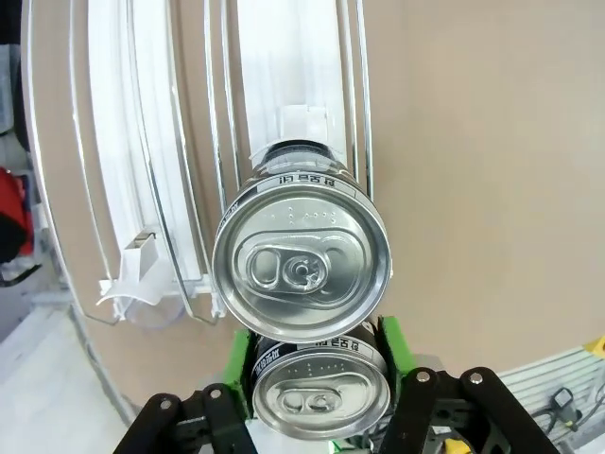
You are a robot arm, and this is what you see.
What's the depth to the point at [97, 374]? Use centimeters. 138.2
Camera-to-point at [249, 235] range? Use centimeters. 10.1
Which is the closer of the two, the point at [52, 379] or the point at [56, 270]? point at [52, 379]
What's the depth to the point at [306, 418]? Use centimeters. 11.6
What's the 3D distance the point at [52, 379] to the point at [249, 235]? Use centimeters. 154.5
Next, the distance between the point at [242, 199] and the point at [97, 374]. Use centimeters. 177.0
Give me the range from the camera to the point at [242, 199]. Use centimeters. 9.9
